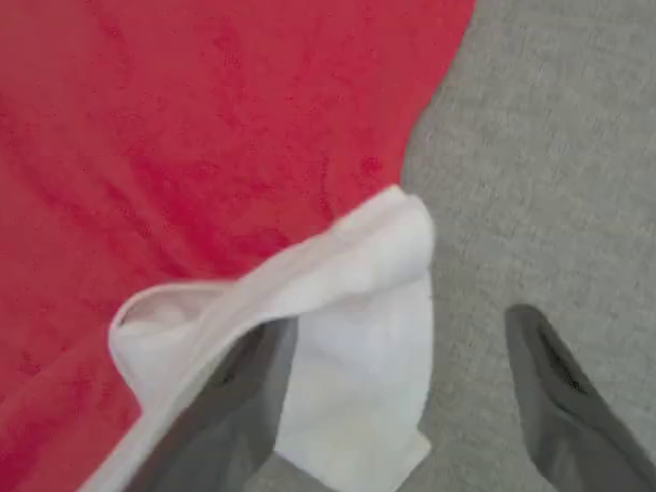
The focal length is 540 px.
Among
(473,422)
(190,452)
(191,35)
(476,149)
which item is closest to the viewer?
(190,452)

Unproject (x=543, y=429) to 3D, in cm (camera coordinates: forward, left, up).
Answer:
(8.0, -3.4, -2.9)

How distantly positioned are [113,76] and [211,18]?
0.133 feet

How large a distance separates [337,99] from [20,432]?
0.15 metres

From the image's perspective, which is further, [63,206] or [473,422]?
[63,206]

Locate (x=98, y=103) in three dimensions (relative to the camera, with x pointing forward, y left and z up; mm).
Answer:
(198, 80, 50)

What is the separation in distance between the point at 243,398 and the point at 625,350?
12.3 centimetres

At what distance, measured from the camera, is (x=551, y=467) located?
0.08 meters

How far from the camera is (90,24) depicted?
20.7 cm

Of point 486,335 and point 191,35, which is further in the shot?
point 191,35

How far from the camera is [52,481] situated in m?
0.17

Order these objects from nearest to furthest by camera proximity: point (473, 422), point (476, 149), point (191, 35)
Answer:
point (473, 422)
point (476, 149)
point (191, 35)

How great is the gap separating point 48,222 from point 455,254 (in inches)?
5.46

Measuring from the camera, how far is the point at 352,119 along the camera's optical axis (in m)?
0.18

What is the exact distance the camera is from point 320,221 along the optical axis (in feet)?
0.56

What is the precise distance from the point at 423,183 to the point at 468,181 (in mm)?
15

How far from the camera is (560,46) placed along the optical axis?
17.8cm

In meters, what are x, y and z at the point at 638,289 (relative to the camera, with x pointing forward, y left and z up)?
(0.154, -0.095, -0.013)

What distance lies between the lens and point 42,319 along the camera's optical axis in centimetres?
18.3

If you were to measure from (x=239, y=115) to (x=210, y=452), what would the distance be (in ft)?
0.45

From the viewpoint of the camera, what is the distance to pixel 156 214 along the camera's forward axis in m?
0.18

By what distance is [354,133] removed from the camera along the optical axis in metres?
0.18

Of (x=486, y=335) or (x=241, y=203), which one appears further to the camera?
(x=241, y=203)
